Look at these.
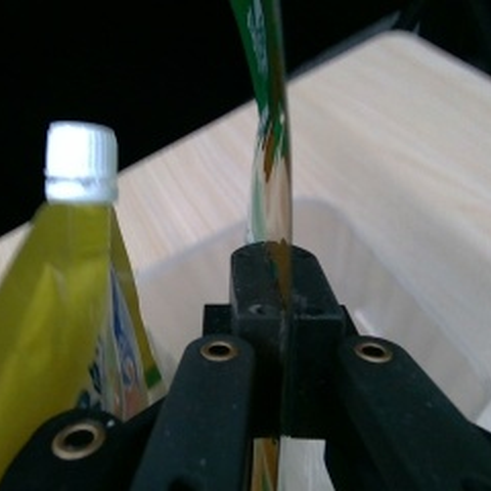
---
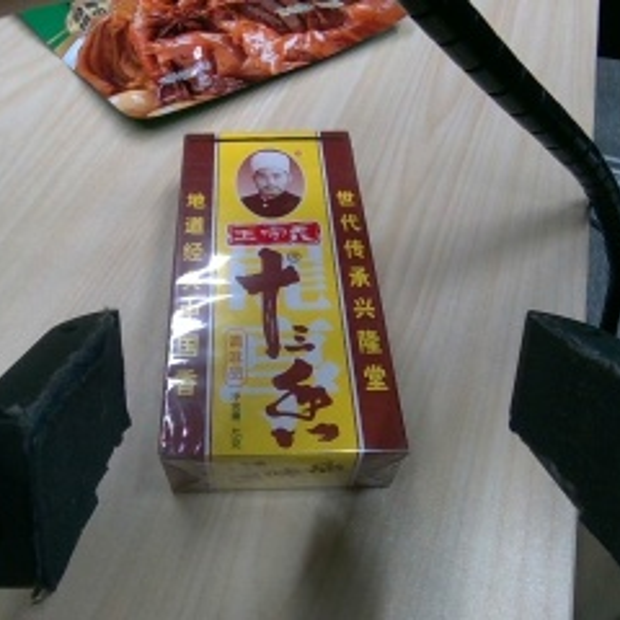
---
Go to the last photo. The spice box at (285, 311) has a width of 5.7 cm.
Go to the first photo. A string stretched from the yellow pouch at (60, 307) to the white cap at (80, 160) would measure 4.3 cm.
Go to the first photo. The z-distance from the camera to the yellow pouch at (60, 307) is 10.6 cm.
